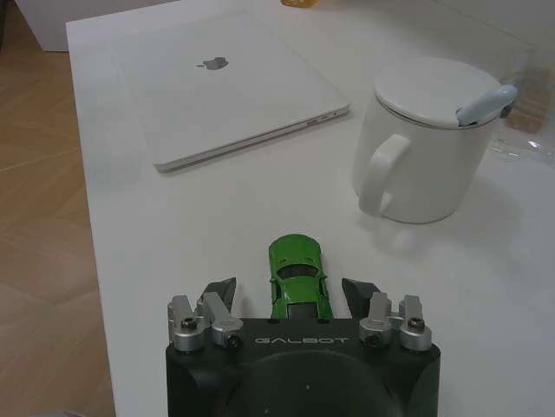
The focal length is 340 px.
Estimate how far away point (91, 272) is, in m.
1.15
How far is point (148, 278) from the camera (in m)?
0.25
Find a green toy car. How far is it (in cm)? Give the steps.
Location: (299, 291)
Endpoints: (271, 278), (325, 276)
Apparent size = √((325 - 271)² + (278 - 276)²) = 54 px
Actual size ≈ 3.5 cm
Depth = focal length · actual size / apparent size = 340 · 3.5 / 54 = 22.0 cm
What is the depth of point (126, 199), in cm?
29.8
